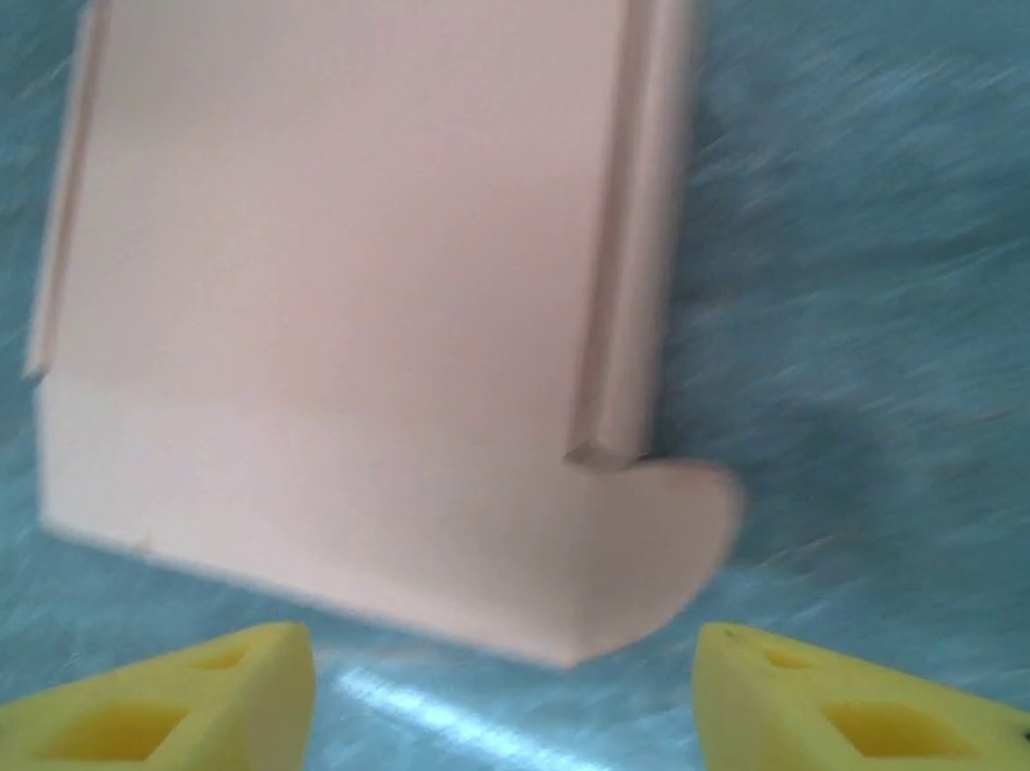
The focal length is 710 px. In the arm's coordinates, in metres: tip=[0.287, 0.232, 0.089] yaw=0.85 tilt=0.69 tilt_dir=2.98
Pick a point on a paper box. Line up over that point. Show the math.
Paper box: at (366, 286)
Spot straight below the gripper: (586, 604)
Gap right in the image: about -0.043 m
Gap up in the image: about 0.061 m
Image right, in the arm's axes = (cos(yaw), sin(yaw)) = (cos(0.85), sin(0.85)) = (0.660, 0.751)
Image up, in the arm's axes = (-sin(yaw), cos(yaw)) = (-0.751, 0.660)
Move = gap right * image right + gap up * image up = -0.043 * (0.660, 0.751) + 0.061 * (-0.751, 0.660) = (-0.074, 0.008) m
Target = tip + move = (0.287, 0.232) + (-0.074, 0.008) = (0.213, 0.240) m
Distance to move = sqrt((-0.074)^2 + 0.008^2) = 0.074 m
Lined up already (within 0.02 m)? 0.074 >= 0.02, so no
